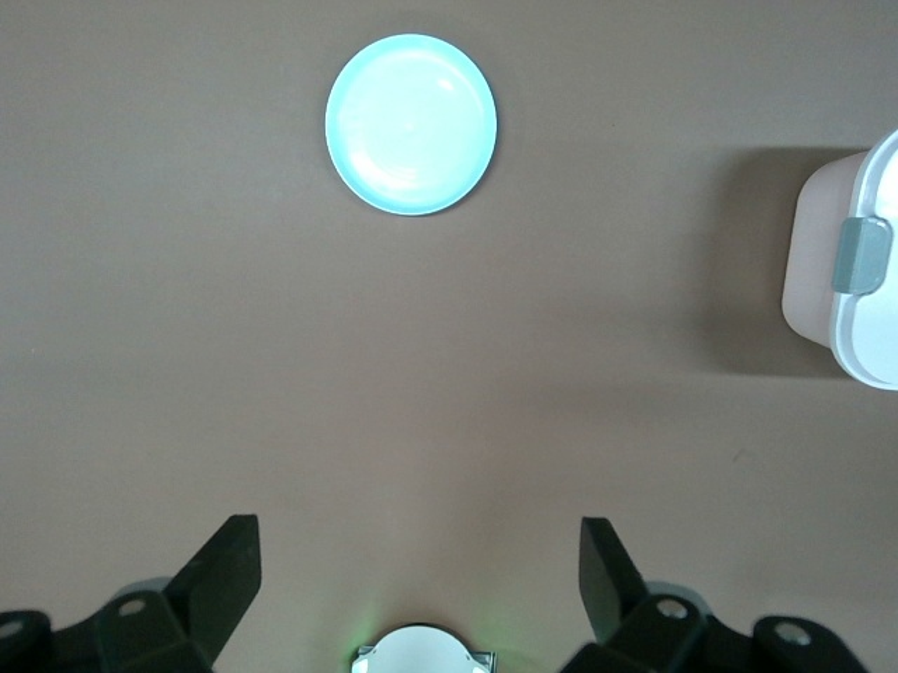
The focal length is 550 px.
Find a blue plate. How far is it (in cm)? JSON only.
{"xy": [410, 119], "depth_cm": 59.4}
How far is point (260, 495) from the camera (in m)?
0.702
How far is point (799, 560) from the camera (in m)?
0.695
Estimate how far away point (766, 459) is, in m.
0.668
